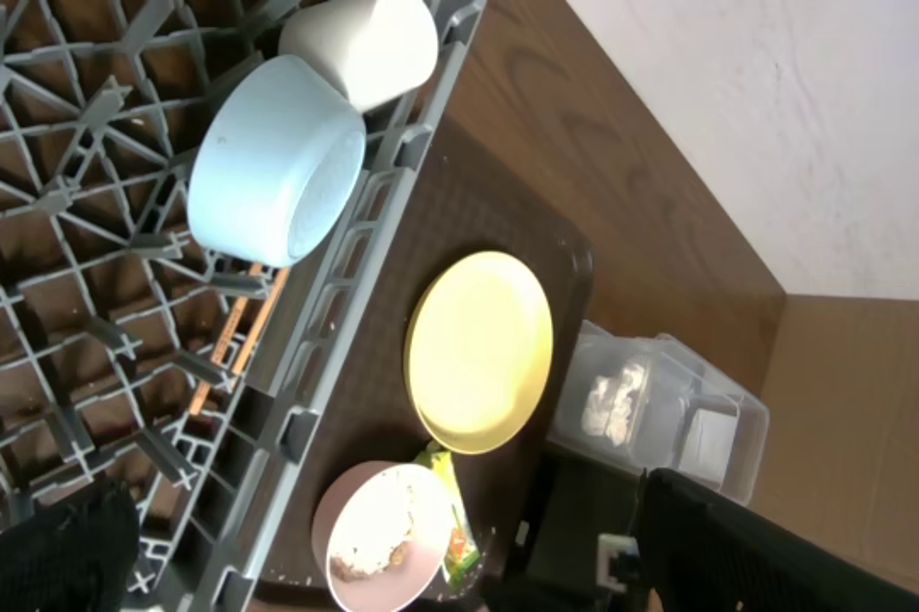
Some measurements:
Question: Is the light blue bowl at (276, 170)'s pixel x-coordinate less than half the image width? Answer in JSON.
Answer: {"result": "yes"}

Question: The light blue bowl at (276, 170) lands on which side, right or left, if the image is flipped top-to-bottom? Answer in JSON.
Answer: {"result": "left"}

